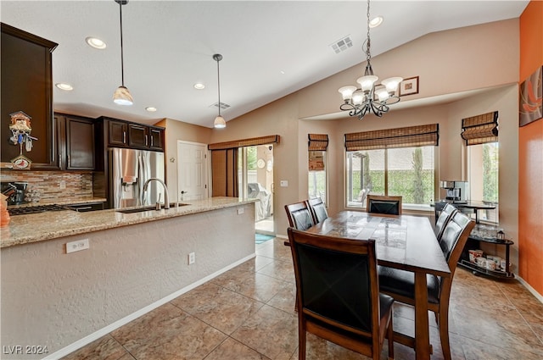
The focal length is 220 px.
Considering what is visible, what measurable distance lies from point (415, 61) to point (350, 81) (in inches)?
37.4

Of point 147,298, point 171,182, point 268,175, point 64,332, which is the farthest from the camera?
point 268,175

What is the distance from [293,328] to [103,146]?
3.99 m

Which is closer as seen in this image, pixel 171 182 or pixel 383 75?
pixel 383 75

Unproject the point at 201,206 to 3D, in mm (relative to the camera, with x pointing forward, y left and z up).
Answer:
(2715, 867, -326)

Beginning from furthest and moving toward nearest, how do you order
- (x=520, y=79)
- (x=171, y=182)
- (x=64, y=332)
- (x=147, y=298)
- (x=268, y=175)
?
(x=268, y=175) → (x=171, y=182) → (x=520, y=79) → (x=147, y=298) → (x=64, y=332)

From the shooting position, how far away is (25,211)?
279 centimetres

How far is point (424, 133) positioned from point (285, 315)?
3.75m

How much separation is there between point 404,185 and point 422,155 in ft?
2.07

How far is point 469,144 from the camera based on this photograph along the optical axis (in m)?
3.41

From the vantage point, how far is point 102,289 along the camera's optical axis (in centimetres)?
184

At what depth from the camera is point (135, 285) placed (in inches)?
81.4

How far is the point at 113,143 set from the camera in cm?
378

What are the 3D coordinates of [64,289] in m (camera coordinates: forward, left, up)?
(1.63, 1.54, -0.81)

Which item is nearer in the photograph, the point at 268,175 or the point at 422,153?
the point at 422,153

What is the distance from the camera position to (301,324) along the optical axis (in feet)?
4.58

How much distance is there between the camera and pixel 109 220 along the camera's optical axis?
1.86 m

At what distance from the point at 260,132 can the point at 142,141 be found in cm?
233

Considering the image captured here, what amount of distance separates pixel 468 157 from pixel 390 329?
3.33m

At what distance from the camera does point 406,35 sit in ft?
10.3

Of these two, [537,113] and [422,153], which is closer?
[537,113]

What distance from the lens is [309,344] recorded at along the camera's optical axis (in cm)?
171

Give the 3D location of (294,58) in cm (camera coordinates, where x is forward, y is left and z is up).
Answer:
(321, -34, 179)
